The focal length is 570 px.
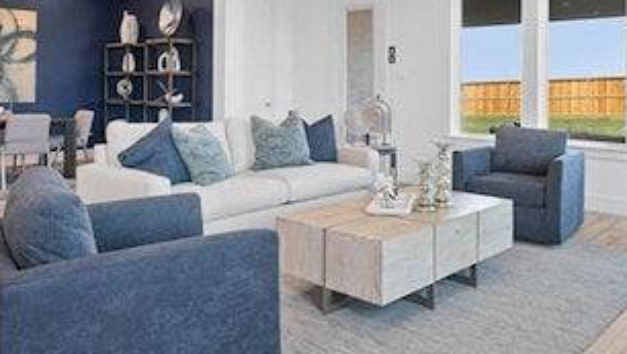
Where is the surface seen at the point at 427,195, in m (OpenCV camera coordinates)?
(0.67, 0.10, 3.36)

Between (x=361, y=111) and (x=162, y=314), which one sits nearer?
(x=162, y=314)

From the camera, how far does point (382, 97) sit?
271 inches

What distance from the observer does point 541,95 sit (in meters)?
5.49

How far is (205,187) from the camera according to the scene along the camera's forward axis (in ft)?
12.8

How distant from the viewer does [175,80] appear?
25.8 feet

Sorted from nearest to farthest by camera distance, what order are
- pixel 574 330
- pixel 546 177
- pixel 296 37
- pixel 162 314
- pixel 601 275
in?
pixel 162 314 → pixel 574 330 → pixel 601 275 → pixel 546 177 → pixel 296 37

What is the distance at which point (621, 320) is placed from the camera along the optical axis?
112 inches

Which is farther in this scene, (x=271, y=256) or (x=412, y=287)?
(x=412, y=287)

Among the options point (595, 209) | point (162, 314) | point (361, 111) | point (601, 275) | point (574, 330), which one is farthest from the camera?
point (361, 111)

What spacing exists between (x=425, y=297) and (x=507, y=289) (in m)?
0.52

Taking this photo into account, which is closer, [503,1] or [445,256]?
[445,256]

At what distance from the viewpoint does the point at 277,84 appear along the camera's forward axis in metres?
7.74

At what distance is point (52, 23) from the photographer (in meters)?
8.44

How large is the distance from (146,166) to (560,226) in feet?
9.47

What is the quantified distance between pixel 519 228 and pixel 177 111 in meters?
5.17

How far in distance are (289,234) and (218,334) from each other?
118cm

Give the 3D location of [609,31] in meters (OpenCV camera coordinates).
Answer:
(2.87, -1.41, 5.22)

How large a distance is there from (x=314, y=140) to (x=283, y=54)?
10.3ft

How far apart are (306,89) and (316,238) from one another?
5.02 m

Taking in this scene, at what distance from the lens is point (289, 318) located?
296 centimetres

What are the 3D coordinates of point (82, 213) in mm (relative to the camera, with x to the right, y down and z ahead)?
(-723, 106, 1901)

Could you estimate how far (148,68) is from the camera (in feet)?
27.0
